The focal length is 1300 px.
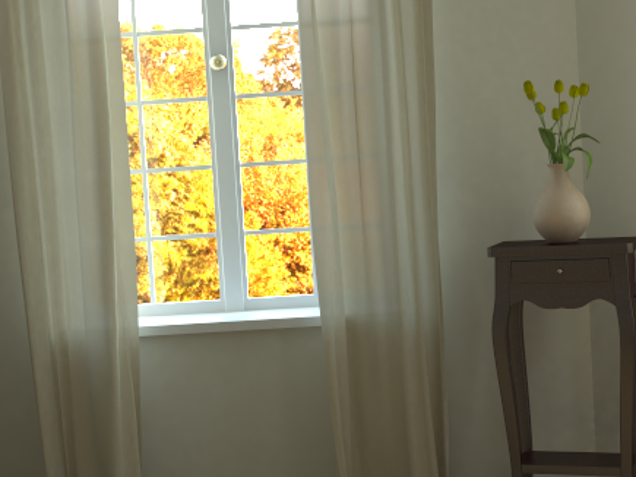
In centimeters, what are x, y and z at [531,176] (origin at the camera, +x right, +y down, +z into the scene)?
(85, -25, 521)

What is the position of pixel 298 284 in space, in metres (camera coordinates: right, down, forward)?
(-0.08, 0.20, 5.55)

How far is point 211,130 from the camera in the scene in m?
5.49

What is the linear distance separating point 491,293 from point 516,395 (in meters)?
0.42

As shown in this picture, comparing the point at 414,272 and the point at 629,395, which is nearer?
the point at 629,395

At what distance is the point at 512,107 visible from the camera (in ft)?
17.0

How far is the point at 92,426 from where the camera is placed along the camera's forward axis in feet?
16.6

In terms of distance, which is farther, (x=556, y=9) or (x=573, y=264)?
(x=556, y=9)

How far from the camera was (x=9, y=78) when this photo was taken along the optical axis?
494 centimetres

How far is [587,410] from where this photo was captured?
5276 millimetres

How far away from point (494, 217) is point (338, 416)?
1.01 metres

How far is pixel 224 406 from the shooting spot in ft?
17.2

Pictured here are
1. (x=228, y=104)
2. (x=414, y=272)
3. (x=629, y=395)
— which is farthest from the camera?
(x=228, y=104)

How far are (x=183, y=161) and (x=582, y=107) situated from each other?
1.66m

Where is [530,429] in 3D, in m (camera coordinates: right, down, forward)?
(0.83, 0.75, 5.11)

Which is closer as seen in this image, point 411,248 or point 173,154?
point 411,248

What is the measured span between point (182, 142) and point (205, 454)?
132 cm

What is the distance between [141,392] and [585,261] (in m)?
1.84

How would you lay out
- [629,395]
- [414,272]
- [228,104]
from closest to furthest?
[629,395] < [414,272] < [228,104]

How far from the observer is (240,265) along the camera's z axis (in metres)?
5.51

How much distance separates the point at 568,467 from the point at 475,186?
3.79ft

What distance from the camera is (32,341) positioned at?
4988 mm

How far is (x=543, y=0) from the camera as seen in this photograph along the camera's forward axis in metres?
5.17
